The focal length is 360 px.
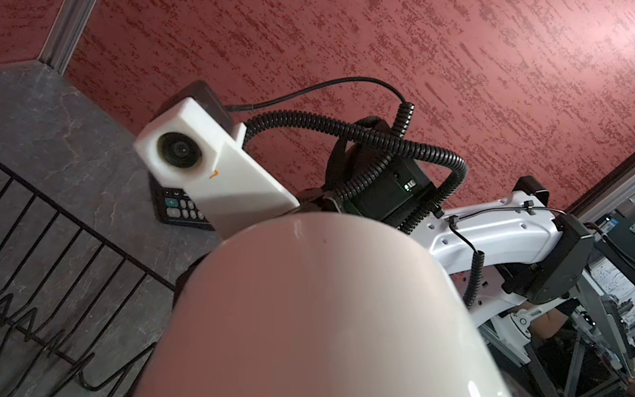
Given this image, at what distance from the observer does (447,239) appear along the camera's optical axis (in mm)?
334

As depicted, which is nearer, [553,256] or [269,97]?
[553,256]

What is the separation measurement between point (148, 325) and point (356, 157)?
37.5 cm

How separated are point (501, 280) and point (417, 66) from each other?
421 mm

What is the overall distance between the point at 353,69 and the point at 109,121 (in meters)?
0.47

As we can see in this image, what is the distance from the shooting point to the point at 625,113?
68.9cm

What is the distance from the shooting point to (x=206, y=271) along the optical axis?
0.08 m

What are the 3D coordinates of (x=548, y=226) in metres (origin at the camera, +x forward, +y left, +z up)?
(0.370, -0.238, -0.027)

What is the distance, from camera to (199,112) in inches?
6.83

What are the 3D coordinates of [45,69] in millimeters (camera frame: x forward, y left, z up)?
(655, 497, 221)

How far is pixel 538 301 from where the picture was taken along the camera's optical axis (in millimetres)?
407

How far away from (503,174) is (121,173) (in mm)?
742

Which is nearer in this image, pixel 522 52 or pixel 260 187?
pixel 260 187

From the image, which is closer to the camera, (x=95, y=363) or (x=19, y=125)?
(x=95, y=363)

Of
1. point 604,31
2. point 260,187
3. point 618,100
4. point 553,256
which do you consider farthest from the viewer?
point 618,100

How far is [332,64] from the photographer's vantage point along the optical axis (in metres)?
0.69

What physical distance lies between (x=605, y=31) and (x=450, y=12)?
0.28 m

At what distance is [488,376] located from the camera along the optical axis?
6.4cm

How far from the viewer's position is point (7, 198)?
1.497 feet

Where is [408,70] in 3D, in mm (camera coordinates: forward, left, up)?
(687, -175, 230)

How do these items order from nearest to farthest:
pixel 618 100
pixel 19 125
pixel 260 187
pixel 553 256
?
pixel 260 187
pixel 553 256
pixel 19 125
pixel 618 100

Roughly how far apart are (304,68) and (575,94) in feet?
1.72

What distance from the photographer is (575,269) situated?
383 mm
